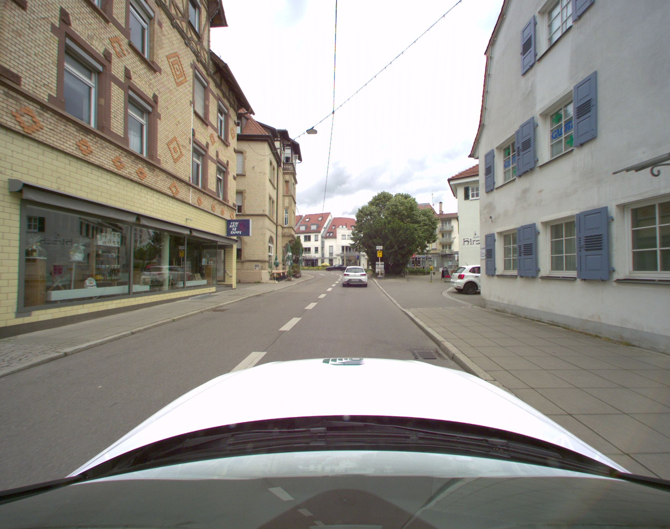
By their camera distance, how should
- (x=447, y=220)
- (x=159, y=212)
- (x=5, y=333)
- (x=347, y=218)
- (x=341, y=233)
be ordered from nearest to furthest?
(x=5, y=333), (x=159, y=212), (x=447, y=220), (x=341, y=233), (x=347, y=218)

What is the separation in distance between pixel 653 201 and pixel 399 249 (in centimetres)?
2136

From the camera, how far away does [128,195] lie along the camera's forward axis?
7566 mm

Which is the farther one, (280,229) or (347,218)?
(347,218)

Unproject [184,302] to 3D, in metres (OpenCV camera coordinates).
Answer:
(-5.84, 1.46, 9.46)

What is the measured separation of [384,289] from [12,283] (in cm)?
1415

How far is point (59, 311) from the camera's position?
572 centimetres

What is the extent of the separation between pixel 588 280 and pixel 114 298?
11.6 metres

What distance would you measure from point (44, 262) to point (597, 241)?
11528mm

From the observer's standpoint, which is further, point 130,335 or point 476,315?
point 476,315

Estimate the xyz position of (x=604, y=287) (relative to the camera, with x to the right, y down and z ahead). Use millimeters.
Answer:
(5008, 447, 4736)

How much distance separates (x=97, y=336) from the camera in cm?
509

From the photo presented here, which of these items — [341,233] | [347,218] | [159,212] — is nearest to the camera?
[159,212]

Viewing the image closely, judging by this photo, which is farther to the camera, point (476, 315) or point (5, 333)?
point (476, 315)

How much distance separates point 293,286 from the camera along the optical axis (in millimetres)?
18464

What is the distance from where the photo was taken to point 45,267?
5673 millimetres

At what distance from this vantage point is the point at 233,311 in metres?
8.25

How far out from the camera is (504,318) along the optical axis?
257 inches

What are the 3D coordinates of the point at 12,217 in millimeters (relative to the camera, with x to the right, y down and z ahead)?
(-6431, -884, 4928)

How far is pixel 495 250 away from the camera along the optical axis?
7.98m

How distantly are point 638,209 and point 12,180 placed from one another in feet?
38.9

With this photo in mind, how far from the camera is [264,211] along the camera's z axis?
20.9 metres

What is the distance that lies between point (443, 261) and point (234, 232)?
165ft
